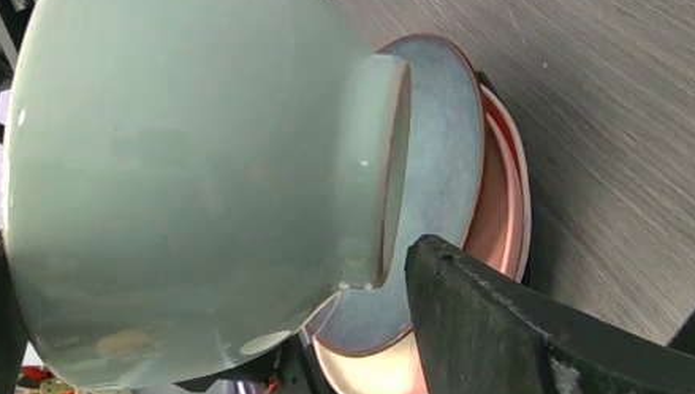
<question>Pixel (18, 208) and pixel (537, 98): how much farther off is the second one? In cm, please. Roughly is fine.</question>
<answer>34 cm.</answer>
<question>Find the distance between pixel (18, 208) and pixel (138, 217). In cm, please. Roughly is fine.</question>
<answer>2 cm.</answer>
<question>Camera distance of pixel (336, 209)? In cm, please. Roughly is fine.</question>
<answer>13 cm.</answer>
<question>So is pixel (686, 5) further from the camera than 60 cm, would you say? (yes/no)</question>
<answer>No.</answer>
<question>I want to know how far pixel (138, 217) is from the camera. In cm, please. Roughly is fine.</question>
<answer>11 cm.</answer>
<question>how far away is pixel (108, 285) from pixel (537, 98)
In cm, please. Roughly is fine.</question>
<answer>38 cm.</answer>
